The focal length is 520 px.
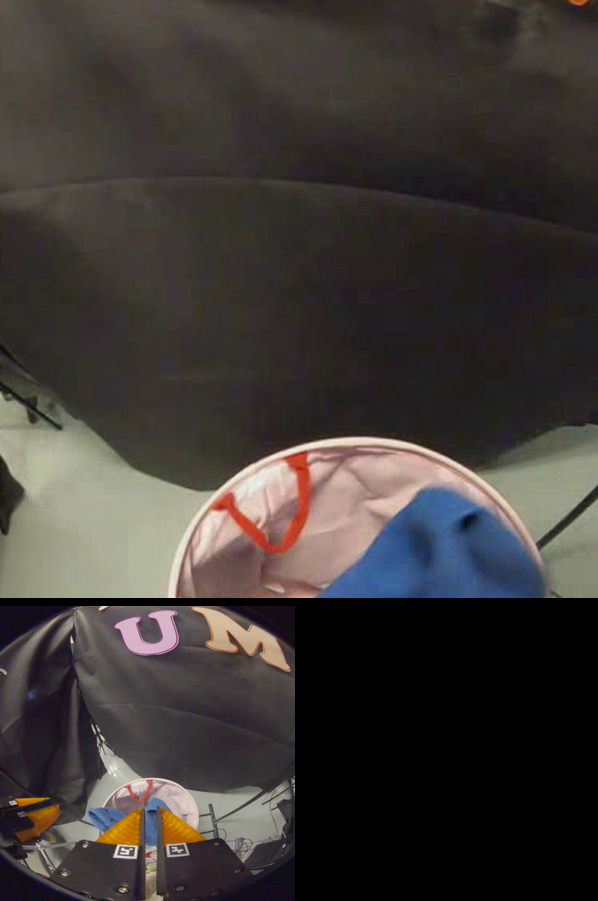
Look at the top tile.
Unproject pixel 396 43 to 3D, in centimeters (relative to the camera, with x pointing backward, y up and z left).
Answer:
(-50.9, 33.6, -11.9)

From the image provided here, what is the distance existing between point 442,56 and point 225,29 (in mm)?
243

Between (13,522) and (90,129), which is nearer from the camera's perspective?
(90,129)

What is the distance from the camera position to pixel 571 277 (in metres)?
0.591

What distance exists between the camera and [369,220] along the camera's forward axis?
615 millimetres

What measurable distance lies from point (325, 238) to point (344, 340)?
0.169 meters

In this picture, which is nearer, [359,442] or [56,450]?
[359,442]

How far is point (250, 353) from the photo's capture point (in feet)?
2.322

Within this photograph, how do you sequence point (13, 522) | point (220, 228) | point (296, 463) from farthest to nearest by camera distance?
point (13, 522)
point (220, 228)
point (296, 463)

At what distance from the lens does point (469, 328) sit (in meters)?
0.659

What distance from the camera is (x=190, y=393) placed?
0.746 meters

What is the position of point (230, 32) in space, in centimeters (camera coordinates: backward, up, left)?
(-49.3, 34.3, 6.2)

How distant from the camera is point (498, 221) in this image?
59.5cm

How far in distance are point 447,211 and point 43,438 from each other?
897mm

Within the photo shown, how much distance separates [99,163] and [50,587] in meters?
0.791

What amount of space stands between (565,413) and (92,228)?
2.485 ft

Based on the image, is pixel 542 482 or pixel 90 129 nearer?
pixel 90 129

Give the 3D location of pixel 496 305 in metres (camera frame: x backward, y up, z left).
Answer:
(-0.635, -0.001, -0.260)

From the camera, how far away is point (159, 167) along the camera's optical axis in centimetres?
58.1

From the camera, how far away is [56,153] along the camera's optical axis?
560mm

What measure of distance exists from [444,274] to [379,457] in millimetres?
277

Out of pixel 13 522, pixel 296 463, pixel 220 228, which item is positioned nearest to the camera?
pixel 296 463

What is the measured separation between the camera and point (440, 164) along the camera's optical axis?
1.917 ft
